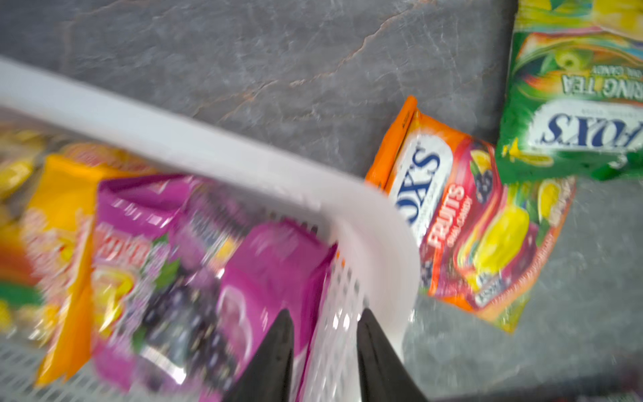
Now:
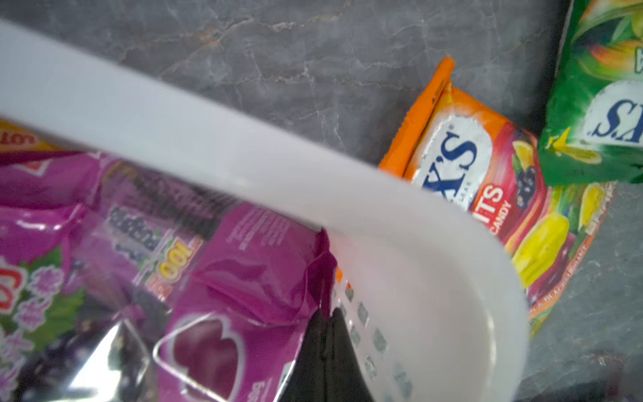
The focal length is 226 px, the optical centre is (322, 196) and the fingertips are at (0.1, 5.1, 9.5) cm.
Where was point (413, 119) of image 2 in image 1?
[389, 139]
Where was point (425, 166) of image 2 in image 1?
[402, 173]
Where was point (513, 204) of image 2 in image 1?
[474, 199]
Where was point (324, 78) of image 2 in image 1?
[326, 115]
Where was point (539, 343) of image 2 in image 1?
[531, 330]
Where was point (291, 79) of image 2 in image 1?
[303, 117]
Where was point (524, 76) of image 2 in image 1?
[484, 101]
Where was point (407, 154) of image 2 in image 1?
[389, 165]
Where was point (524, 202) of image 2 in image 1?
[483, 197]
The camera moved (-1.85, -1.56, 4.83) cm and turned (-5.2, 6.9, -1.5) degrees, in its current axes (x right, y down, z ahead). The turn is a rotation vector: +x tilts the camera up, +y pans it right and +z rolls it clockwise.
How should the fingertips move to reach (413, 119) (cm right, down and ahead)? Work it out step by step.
Match in image 1: (389, 139)
Lens distortion: small
With the camera's turn undone = (389, 139) rotated by (5.2, -6.9, 1.5) degrees = (363, 120)
Parallax in x = 363 - 413 = -50 px
Pixels from centre = 363 - 322 = 41 px
Depth = (focal length * move right - pixels from centre * move ahead) / parallax = (226 * (-1.85) - 41 * 4.83) / (-50) = (-418.1 - 198.03) / (-50) = -616.13 / (-50) = 12.3 cm
Right of the camera ≈ 5.0 cm
Down from the camera ≈ -3.9 cm
From the fingertips = (right, down, depth) - fingertips = (5.0, -3.9, 12.3) - (0.1, 5.1, 9.5) = (4.9, -9.0, 2.8) cm
Would the fingertips close on that exact spot? no
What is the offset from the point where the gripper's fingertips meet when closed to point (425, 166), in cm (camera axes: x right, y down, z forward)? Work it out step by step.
Match in image 1: (402, 173)
Lens distortion: small
With the camera's turn undone = (402, 173) rotated by (5.2, -6.9, 1.5) degrees = (374, 155)
Parallax in x = 374 - 425 = -51 px
Pixels from centre = 374 - 322 = 52 px
Depth = (focal length * move right - pixels from centre * move ahead) / parallax = (226 * (-1.85) - 52 * 4.83) / (-51) = (-418.1 - 251.16) / (-51) = -669.26 / (-51) = 13.1 cm
Right of the camera = (x - centre x) * depth / focal length = (425 - 322) * 13.1 / 226 = 6.0 cm
Down from the camera = (y - centre y) * depth / focal length = (166 - 196) * 13.1 / 226 = -1.7 cm
From the fingertips = (right, down, depth) - fingertips = (6.0, -1.7, 13.1) - (0.1, 5.1, 9.5) = (5.9, -6.8, 3.6) cm
Would the fingertips close on that exact spot? no
